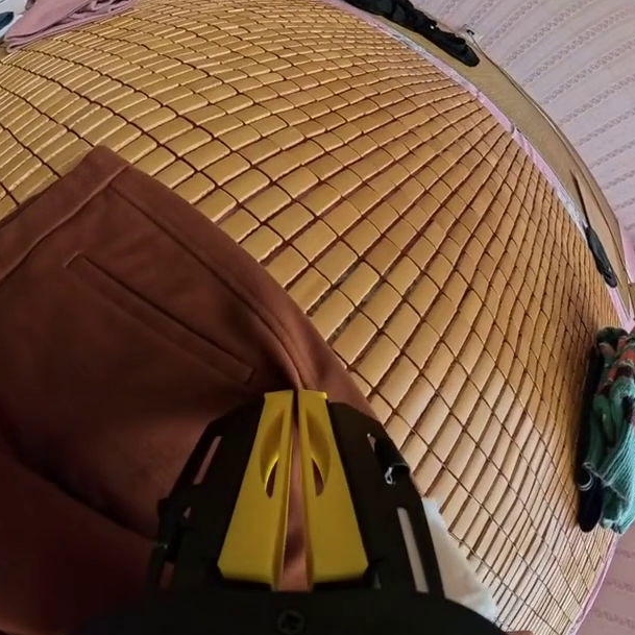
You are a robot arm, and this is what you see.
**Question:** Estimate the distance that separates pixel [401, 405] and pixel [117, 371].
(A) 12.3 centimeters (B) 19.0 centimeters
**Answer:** B

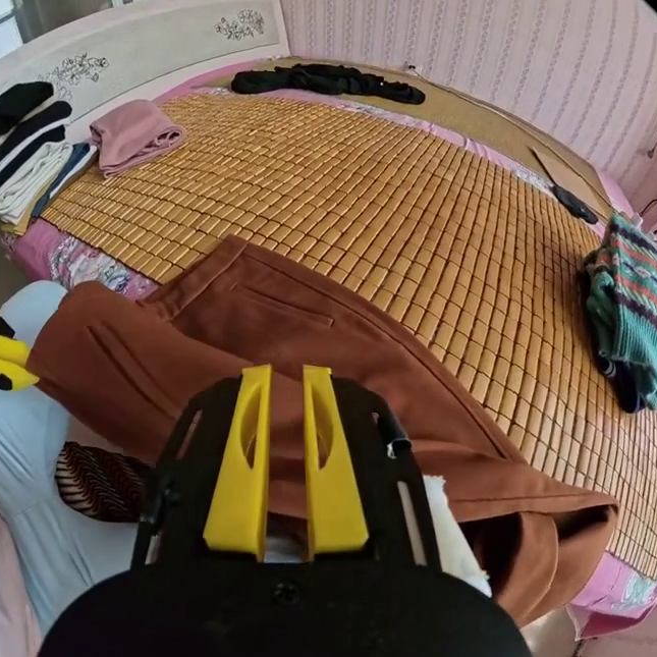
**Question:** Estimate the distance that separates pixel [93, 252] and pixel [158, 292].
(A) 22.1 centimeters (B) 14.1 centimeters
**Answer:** A

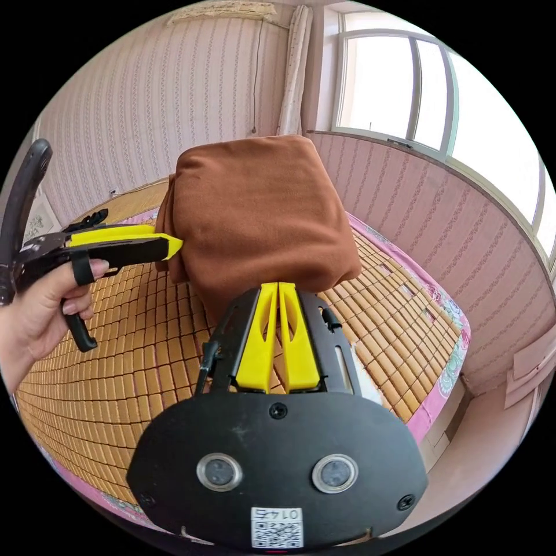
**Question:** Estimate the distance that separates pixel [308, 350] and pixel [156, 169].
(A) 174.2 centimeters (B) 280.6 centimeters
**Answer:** A

